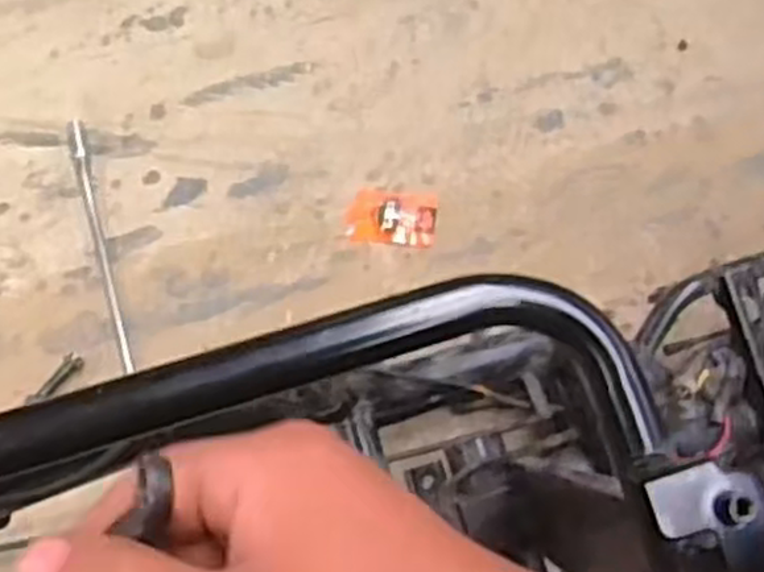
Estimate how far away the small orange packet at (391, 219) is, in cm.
83.0
